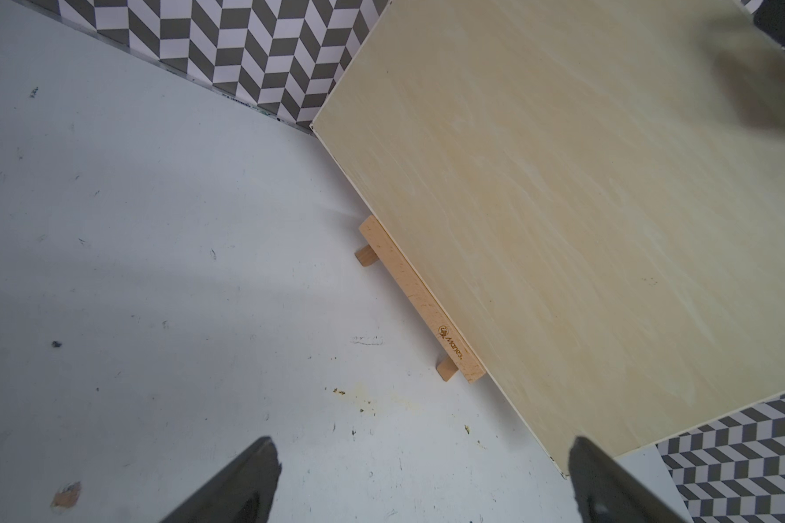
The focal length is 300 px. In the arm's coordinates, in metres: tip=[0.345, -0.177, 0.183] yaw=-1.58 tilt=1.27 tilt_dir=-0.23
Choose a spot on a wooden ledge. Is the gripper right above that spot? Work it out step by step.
Wooden ledge: at (418, 296)
Where the gripper would land: (260, 497)
Offset right in the picture ≈ 0.106 m
Offset up in the picture ≈ 0.173 m
Picture right, in the arm's axes = (cos(yaw), sin(yaw)) = (cos(-1.58), sin(-1.58)) = (-0.009, -1.000)
Picture up, in the arm's axes = (-sin(yaw), cos(yaw)) = (1.000, -0.009)
Move = offset right × picture right + offset up × picture up = 0.106 × (-0.009, -1.000) + 0.173 × (1.000, -0.009) = (0.172, -0.108) m
New position = tip + move = (0.345, -0.177) + (0.172, -0.108) = (0.517, -0.285) m
Length of the move = √(0.172² + (-0.108)²) = 0.203 m
Lined up (within 0.02 m)? 0.203 ≥ 0.02, so no
